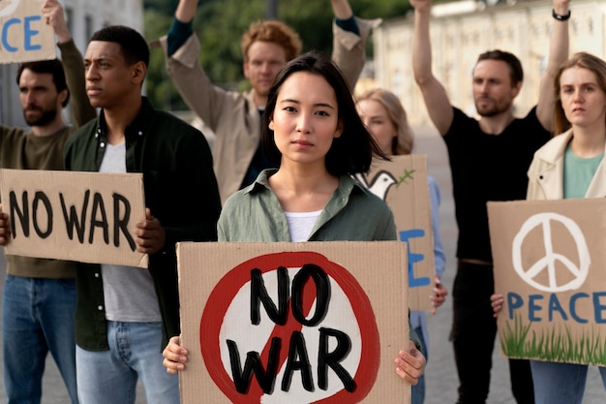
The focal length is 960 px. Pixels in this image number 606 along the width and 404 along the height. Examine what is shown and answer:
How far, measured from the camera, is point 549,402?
3.56 m

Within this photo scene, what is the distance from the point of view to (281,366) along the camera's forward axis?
7.75 feet

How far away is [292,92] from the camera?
245 cm

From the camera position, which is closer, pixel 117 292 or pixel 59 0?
pixel 117 292

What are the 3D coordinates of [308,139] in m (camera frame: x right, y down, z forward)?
(0.01, -0.16, 2.41)

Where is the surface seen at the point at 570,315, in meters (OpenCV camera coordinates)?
(0.96, 0.41, 3.43)

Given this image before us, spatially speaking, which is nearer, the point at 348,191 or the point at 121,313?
the point at 348,191

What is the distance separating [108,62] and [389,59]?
7013 centimetres

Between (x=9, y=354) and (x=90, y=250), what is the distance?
0.97 meters

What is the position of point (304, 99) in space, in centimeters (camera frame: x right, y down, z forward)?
(0, -26, 243)

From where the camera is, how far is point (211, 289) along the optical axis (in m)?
2.38

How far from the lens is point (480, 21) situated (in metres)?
61.9

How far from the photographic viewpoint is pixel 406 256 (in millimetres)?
2301

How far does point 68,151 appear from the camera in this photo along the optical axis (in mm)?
3465

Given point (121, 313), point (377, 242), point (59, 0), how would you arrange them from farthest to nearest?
point (59, 0)
point (121, 313)
point (377, 242)

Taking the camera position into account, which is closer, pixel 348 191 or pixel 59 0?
pixel 348 191

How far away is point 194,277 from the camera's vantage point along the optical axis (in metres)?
2.38

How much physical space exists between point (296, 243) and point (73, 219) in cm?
120

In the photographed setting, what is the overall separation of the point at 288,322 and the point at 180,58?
2.42m

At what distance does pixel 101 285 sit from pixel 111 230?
0.71 ft

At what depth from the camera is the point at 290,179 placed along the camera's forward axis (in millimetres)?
2525

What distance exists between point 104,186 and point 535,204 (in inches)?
60.9

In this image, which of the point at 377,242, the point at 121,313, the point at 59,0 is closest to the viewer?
the point at 377,242
